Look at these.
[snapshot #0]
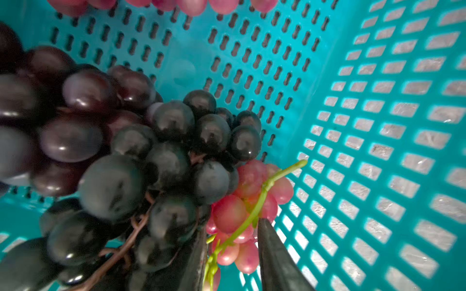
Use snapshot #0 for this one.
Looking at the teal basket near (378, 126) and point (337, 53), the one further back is point (337, 53).
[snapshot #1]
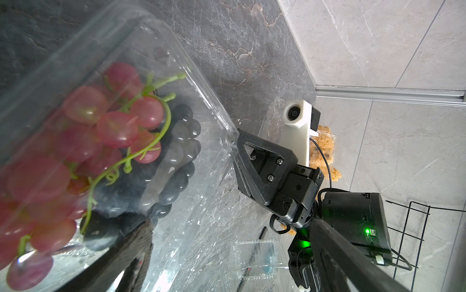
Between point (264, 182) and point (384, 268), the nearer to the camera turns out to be point (264, 182).
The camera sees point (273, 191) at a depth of seventeen centimetres.
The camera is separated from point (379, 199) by seventeen centimetres.
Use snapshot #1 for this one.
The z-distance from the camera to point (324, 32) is thirty-seven centimetres.
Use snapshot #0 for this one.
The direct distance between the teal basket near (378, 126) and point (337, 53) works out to seven centimetres.
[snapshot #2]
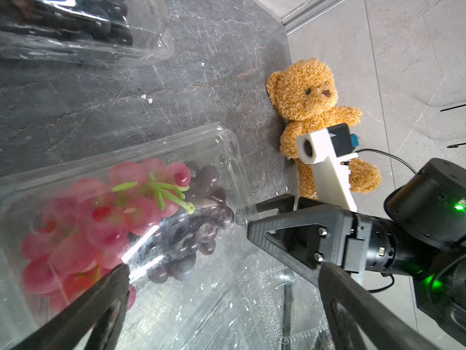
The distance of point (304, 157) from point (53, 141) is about twenty-two centimetres.
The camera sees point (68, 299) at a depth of ten centimetres.
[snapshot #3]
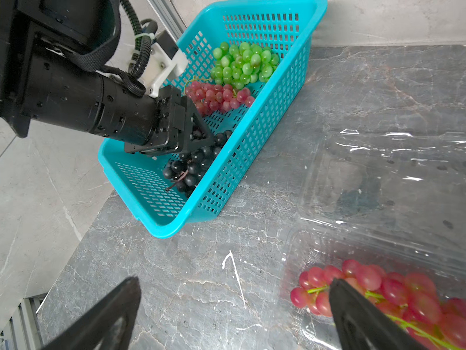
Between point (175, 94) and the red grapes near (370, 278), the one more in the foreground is the red grapes near (370, 278).
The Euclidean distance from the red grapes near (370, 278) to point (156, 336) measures twenty-nine centimetres.
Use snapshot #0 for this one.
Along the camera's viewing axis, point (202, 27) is eleven centimetres out.
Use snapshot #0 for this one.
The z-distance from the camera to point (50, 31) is ten centimetres.
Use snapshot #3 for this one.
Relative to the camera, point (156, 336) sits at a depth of twenty-eight centimetres.
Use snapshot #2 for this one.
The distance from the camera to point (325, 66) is thirty-nine centimetres.
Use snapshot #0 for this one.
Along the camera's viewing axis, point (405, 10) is nine centimetres out.
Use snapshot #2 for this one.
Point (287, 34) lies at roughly fifty-six centimetres from the camera.
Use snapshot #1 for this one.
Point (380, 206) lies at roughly seventeen centimetres from the camera.
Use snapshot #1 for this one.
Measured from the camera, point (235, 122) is twenty-six centimetres away.
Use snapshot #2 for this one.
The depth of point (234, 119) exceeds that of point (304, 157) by ten centimetres.
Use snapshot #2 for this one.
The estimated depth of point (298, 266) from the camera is seventeen centimetres.
